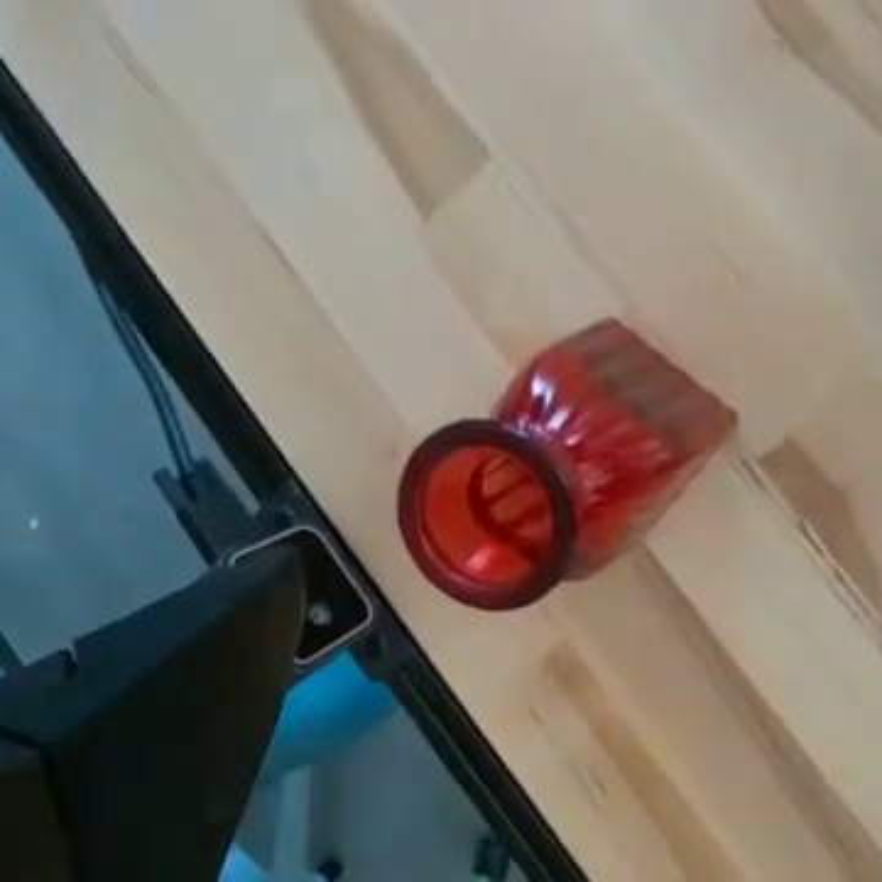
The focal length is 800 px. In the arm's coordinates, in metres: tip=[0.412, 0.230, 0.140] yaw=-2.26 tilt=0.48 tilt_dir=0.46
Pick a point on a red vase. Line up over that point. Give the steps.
Red vase: pixel (540, 486)
Where the gripper would land: (765, 432)
Error right in the picture ≈ -0.024 m
Error up in the picture ≈ 0.004 m
Picture right, in the arm's axes = (cos(yaw), sin(yaw)) = (cos(-2.26), sin(-2.26)) = (-0.636, -0.772)
Picture up, in the arm's axes = (-sin(yaw), cos(yaw)) = (0.772, -0.636)
Move = error right × picture right + error up × picture up = -0.024 × (-0.636, -0.772) + 0.004 × (0.772, -0.636) = (0.018, 0.016) m
New position = tip + move = (0.412, 0.230) + (0.018, 0.016) = (0.430, 0.246) m
Length of the move = √(0.018² + 0.016²) = 0.024 m
Lined up before moving (within 0.02 m)? 0.024 ≥ 0.02, so no
